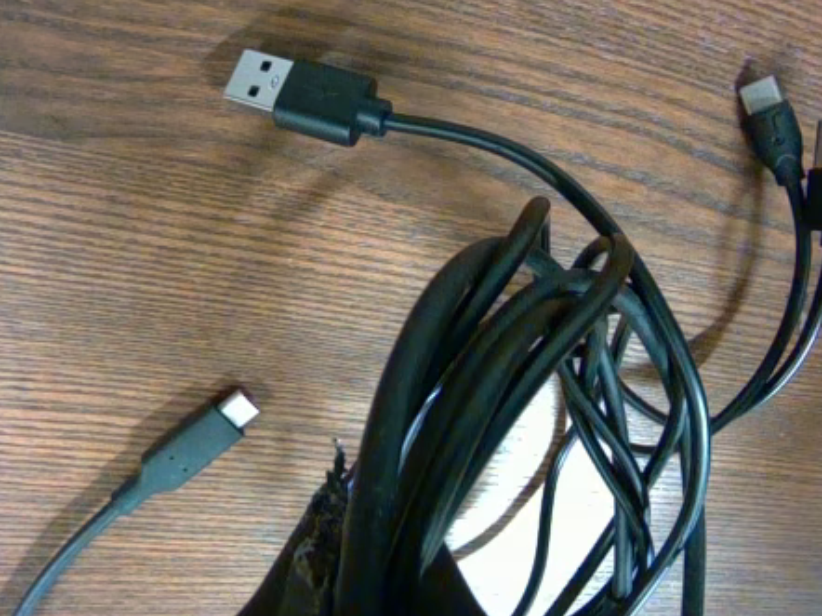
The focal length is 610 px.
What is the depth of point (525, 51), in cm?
14.4
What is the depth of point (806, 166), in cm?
17.0
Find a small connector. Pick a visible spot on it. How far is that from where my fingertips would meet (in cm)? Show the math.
Where the fingertips would meet: at (374, 516), depth ≈ 9.5 cm
Small connector: at (324, 105), depth ≈ 12.4 cm
Forward = object depth − fingertip depth = 12.4 − 9.5 = 2.9 cm
Right of the fingertips ≈ -1.1 cm
Down from the fingertips ≈ -7.4 cm
Straight-line distance = √(forward² + right² + down²) = √(2.9² + (-1.1)² + (-7.4)²) = 8.0 cm
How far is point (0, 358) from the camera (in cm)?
13.7
